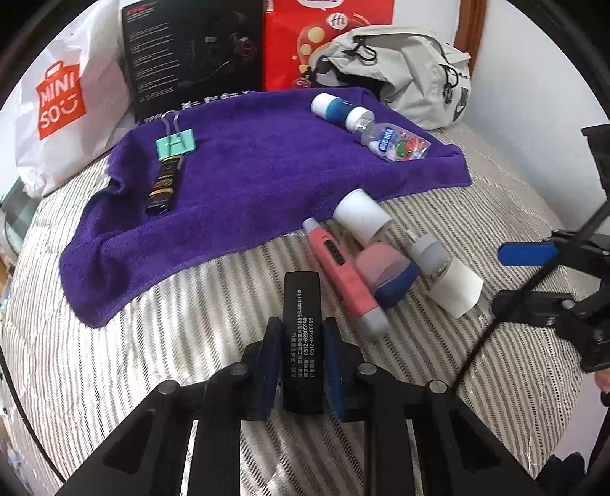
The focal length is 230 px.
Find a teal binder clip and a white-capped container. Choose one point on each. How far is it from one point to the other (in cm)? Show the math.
Teal binder clip: at (176, 143), depth ~ 20.1 cm
White-capped container: at (362, 216), depth ~ 14.4 cm
Difference across the image ~ 19.9 cm
Depth difference = 20.1 - 14.4 = 5.7 cm
Total distance = sqrt(difference across the image**2 + depth difference**2) = sqrt(19.9**2 + 5.7**2) = 20.7 cm
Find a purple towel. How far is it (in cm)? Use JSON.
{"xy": [267, 168], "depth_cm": 19.6}
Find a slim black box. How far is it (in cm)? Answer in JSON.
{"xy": [300, 336], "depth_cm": 11.5}
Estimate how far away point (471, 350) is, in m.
0.117
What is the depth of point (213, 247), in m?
0.140
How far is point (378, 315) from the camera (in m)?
0.117
